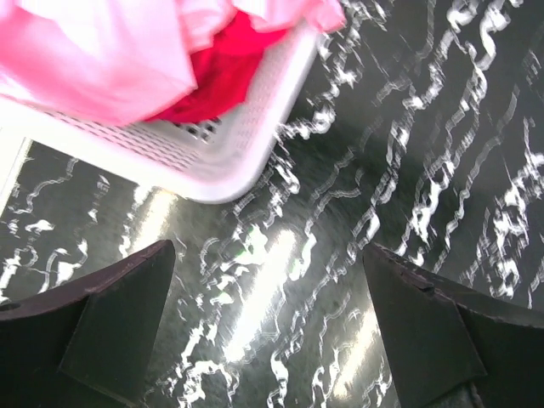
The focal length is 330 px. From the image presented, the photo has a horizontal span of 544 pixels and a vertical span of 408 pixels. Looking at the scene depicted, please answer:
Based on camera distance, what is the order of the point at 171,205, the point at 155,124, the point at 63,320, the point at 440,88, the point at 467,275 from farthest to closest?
the point at 467,275
the point at 440,88
the point at 171,205
the point at 155,124
the point at 63,320

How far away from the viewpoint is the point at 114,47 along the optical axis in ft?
0.760

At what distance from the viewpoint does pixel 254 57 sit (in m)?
0.277

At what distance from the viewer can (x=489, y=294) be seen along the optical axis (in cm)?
39.0

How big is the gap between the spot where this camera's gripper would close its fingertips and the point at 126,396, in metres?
0.076

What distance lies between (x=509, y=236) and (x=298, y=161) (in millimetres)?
268

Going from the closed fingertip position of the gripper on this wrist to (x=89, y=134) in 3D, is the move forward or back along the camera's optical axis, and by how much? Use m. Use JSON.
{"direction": "forward", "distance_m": 0.073}

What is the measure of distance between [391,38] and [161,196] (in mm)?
287

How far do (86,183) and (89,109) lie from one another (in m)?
0.095

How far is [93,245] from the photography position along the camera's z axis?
0.323m

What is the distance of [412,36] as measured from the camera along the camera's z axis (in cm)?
34.6

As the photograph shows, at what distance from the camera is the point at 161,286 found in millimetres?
131

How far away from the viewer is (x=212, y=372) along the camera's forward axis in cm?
35.3

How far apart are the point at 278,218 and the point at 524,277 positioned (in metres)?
0.310

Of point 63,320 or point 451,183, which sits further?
point 451,183

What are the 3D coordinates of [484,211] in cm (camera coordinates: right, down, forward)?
(24.2, 0.5, 37.8)

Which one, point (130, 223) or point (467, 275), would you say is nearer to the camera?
point (130, 223)

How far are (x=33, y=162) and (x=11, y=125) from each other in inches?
4.41

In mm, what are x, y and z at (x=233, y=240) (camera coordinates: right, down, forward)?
(-41, 35, 342)

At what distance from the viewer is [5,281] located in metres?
0.316

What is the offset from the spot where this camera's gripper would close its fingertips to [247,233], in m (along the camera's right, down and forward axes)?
(-0.024, 0.008, 0.194)

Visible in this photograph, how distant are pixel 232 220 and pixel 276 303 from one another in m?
0.102

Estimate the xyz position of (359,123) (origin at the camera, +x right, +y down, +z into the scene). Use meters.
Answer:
(0.090, -0.088, 0.347)

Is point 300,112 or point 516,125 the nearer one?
point 300,112

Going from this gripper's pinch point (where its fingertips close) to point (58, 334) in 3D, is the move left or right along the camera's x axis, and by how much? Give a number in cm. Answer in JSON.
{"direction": "left", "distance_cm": 4.4}

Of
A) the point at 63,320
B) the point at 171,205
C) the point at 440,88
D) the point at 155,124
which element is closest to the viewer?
the point at 63,320

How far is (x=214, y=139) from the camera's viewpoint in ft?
1.049
